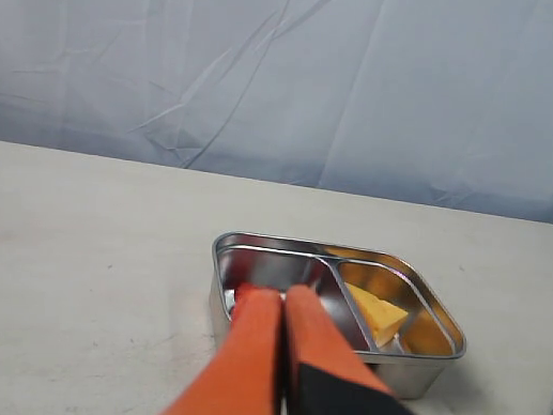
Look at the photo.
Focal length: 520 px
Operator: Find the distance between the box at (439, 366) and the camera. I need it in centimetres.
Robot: 44.4 cm
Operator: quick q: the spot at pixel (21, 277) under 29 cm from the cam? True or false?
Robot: false
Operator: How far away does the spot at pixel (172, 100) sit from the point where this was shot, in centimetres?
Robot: 75.8 cm
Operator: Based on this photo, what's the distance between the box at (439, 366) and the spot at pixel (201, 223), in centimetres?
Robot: 31.3 cm
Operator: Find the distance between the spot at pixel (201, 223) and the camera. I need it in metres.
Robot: 0.631 m
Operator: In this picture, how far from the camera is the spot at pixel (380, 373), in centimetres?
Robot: 43.2 cm
